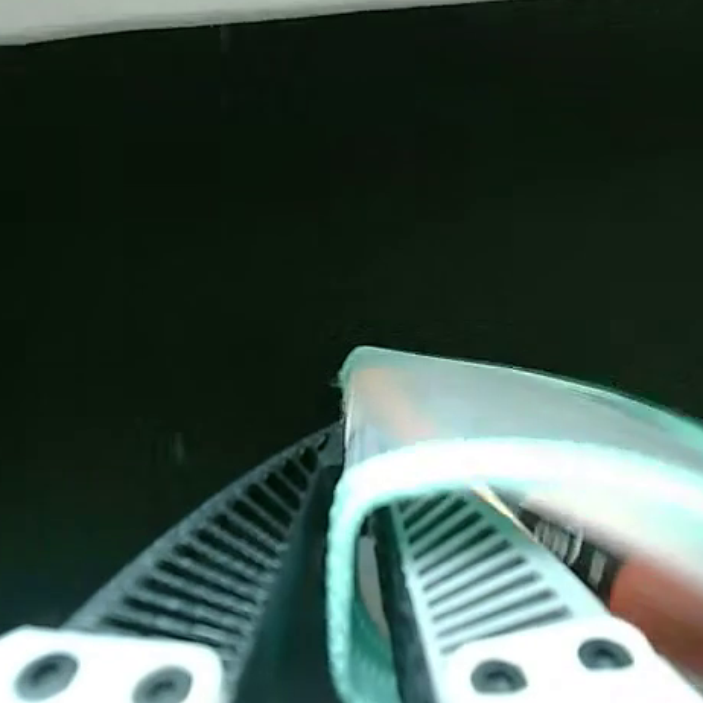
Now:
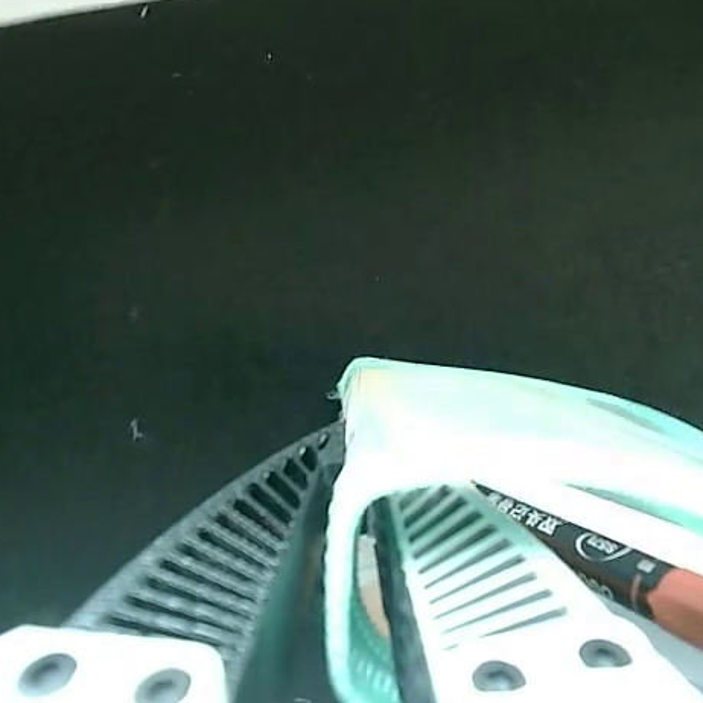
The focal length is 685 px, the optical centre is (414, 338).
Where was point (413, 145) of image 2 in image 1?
[500, 176]
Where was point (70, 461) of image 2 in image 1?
[132, 455]
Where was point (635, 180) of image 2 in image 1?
out of view
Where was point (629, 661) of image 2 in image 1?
on the gripper
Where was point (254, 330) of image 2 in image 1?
[327, 344]
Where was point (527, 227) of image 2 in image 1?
[607, 270]
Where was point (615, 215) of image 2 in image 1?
[696, 268]
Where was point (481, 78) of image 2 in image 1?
[574, 118]
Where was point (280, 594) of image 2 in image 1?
on the gripper
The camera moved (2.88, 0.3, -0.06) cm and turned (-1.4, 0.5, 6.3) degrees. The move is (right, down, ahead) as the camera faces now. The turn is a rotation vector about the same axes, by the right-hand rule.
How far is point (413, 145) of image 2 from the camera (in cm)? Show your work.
In image 1: (500, 176)
Lens distortion: small
Without the rotation = (500, 176) rotated by (1.4, -0.5, -6.3) degrees = (475, 150)
Disparity in x = 475 - 413 = 62 px
Pixels from centre = 475 - 414 = 61 px
Depth = (focal length * move right - pixels from centre * move ahead) / disparity = (685 * 2.88 - 61 * (-0.06)) / 62 = (1972.8 - (-3.66)) / 62 = 1976.46 / 62 = 31.9 cm
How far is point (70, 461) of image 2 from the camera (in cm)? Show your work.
In image 1: (132, 455)
Lens distortion: small
Without the rotation = (132, 455) rotated by (1.4, -0.5, -6.3) degrees = (140, 469)
Disparity in x = 140 - 70 = 70 px
Pixels from centre = 140 - 414 = -274 px
Depth = (focal length * move right - pixels from centre * move ahead) / disparity = (685 * 2.88 - (-274) * (-0.06)) / 70 = (1972.8 - 16.44) / 70 = 1956.36 / 70 = 27.9 cm
